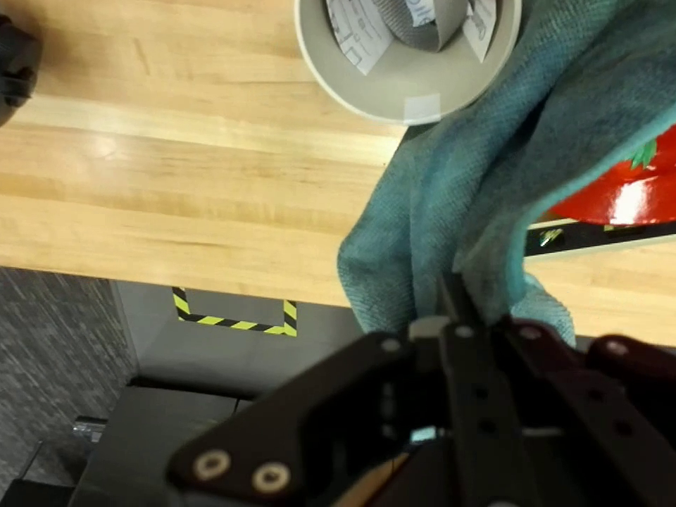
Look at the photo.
Of the spot at pixel x=574, y=253 and the spot at pixel x=120, y=297, which lies nearer to the camera? Answer: spot at pixel x=574, y=253
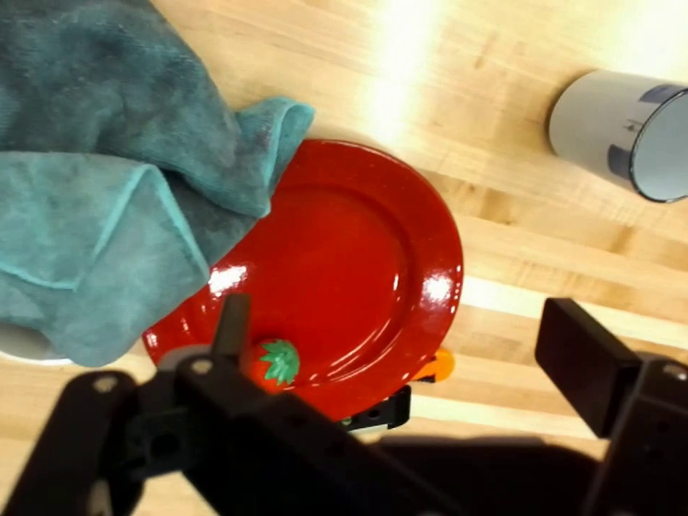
Of the spot at pixel x=262, y=403 and the spot at pixel x=537, y=141, which lies nearer to the camera? Answer: spot at pixel x=262, y=403
